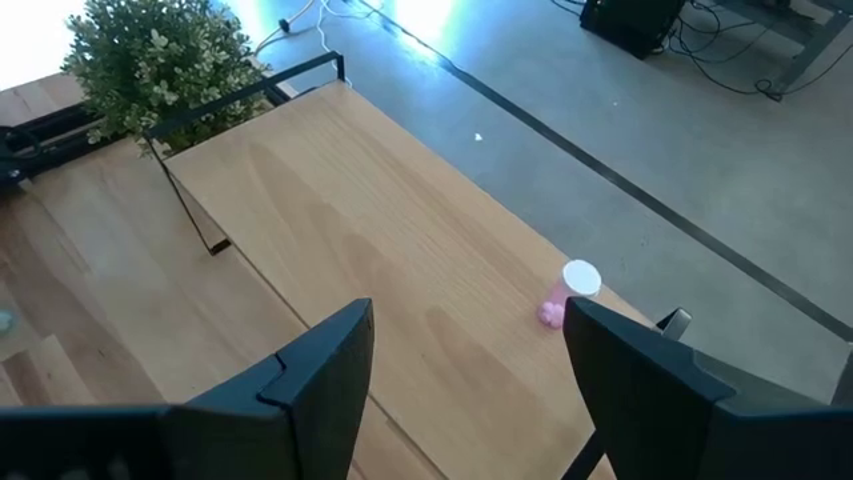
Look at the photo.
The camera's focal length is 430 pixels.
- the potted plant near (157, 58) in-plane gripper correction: Left: 273 mm / up: 75 mm.
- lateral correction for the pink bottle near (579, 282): Right.
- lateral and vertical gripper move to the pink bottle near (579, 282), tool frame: Right: 84 mm / down: 71 mm.
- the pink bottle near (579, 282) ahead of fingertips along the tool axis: 163 mm.
